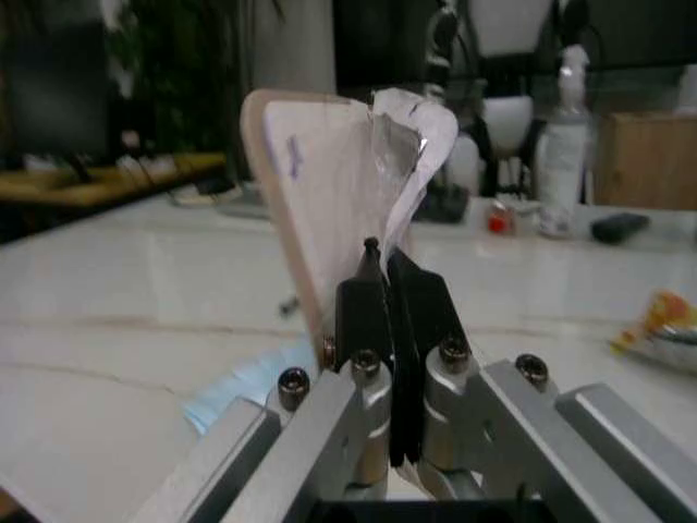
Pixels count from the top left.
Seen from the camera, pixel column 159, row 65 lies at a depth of 2.378 m.
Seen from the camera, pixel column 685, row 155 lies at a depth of 1.617 m.
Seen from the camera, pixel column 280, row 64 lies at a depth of 2.727 m.
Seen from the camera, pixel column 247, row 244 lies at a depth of 0.647 m.
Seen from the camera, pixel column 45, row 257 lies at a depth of 0.666 m.
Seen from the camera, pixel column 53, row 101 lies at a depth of 1.326 m.
